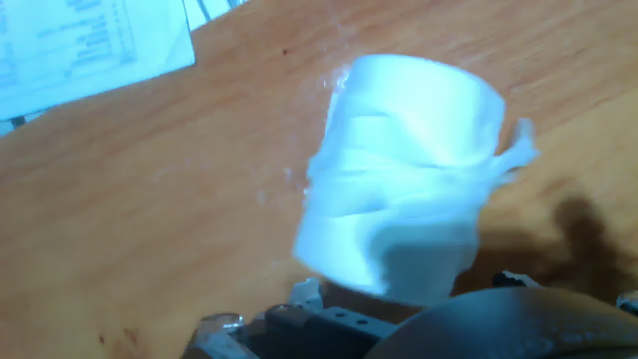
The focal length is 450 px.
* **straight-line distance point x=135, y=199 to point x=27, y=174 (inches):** 3.5
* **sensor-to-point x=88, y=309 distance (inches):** 12.7
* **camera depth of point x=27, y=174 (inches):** 13.1
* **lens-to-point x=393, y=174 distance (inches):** 10.2
